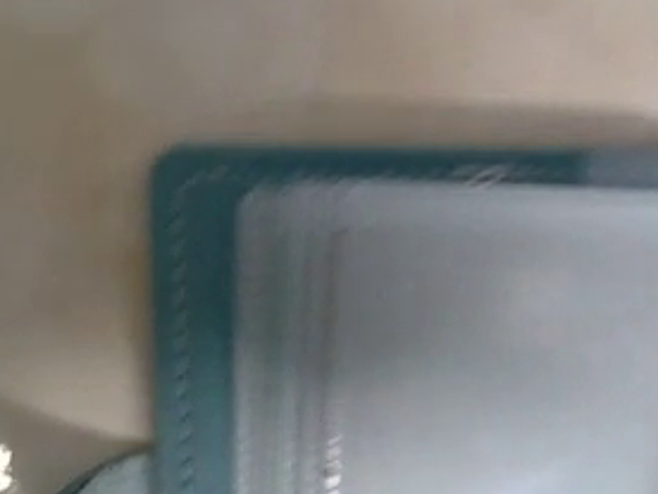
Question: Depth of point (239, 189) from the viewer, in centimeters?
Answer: 12.0

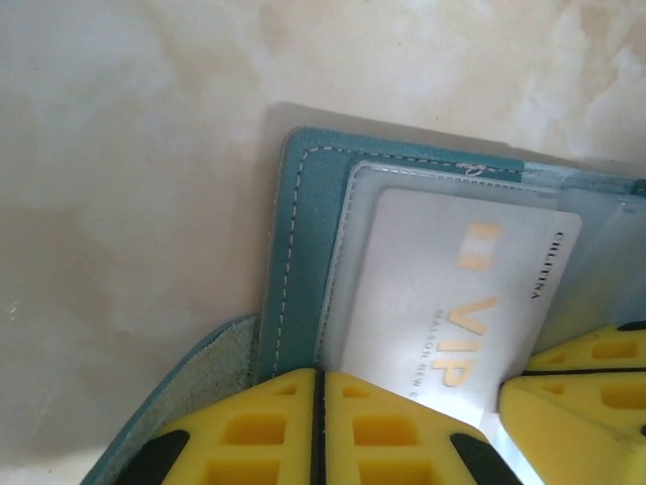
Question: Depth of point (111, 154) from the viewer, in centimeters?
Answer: 6.9

